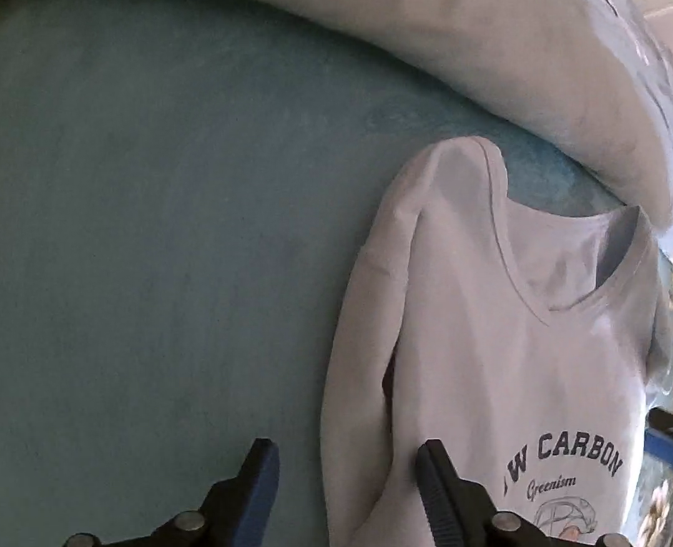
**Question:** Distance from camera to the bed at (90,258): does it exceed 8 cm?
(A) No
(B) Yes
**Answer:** B

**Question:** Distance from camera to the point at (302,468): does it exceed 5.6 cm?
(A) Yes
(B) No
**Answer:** A

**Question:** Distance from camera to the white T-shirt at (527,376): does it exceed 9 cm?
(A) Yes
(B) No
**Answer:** A

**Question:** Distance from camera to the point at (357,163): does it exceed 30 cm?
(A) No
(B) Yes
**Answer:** A

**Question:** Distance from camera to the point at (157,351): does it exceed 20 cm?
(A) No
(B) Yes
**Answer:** A

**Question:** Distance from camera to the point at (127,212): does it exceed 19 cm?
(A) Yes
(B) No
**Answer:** B

